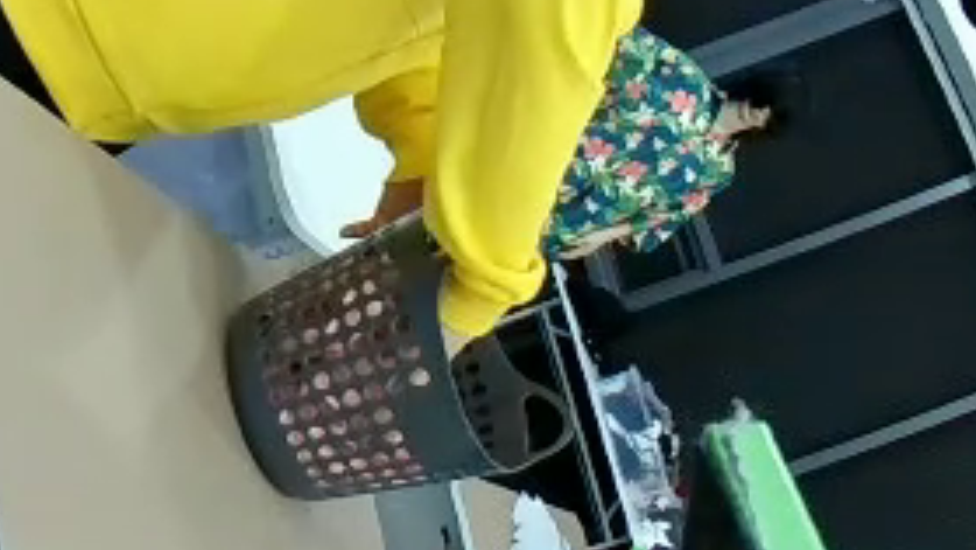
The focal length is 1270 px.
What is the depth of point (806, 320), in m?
4.463
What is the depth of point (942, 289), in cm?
432.8
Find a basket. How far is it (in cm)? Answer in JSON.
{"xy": [355, 369], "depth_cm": 102.0}
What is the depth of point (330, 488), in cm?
106.9
